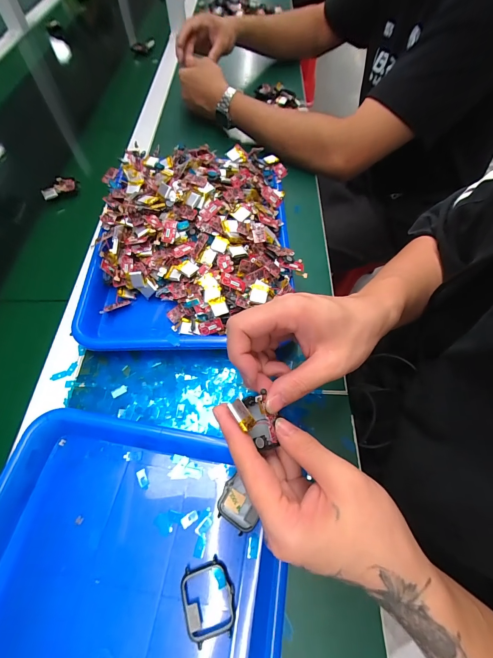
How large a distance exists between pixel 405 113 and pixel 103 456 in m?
0.578

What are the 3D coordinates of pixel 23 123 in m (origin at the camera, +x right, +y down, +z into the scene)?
(-0.806, -0.743, 1.074)

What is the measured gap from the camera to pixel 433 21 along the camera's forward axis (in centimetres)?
41.1

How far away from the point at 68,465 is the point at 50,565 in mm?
75

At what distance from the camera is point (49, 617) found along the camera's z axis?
0.760 ft

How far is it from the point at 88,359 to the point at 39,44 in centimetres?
106.7

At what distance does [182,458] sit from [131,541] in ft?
0.248

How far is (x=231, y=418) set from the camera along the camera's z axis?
19.4 cm

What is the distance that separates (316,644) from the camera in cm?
22.8

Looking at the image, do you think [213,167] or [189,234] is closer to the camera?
[189,234]

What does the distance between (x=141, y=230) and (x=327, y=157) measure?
0.319 metres

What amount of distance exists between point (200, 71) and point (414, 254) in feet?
1.618

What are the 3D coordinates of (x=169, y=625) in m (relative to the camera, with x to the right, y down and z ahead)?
(-0.059, 0.230, 0.230)

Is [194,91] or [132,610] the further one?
[194,91]

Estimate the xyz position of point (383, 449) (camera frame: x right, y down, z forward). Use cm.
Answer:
(16.7, 14.6, 36.1)

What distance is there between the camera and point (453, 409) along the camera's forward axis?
285 millimetres

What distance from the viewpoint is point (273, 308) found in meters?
0.208

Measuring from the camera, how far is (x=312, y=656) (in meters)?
0.225

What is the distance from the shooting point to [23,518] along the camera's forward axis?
0.846 feet

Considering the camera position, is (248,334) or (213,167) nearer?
(248,334)

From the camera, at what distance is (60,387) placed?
32.4 centimetres

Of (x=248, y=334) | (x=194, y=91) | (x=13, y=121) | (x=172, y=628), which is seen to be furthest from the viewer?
(x=13, y=121)

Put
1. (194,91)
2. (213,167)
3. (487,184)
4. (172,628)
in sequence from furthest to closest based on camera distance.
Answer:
(194,91) > (213,167) > (487,184) > (172,628)
